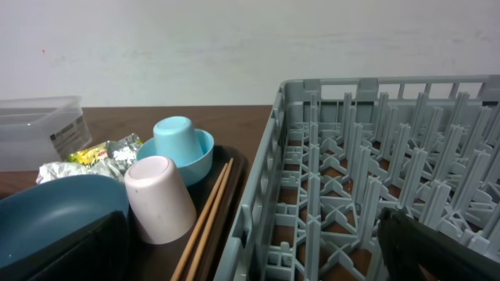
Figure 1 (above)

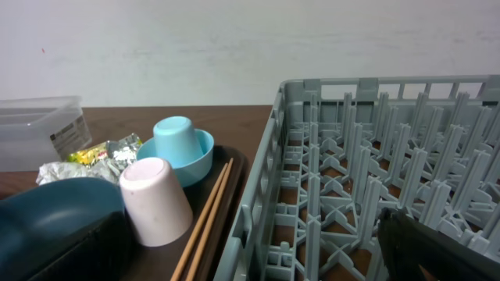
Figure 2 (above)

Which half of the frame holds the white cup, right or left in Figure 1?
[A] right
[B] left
B
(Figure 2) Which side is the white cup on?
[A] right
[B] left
B
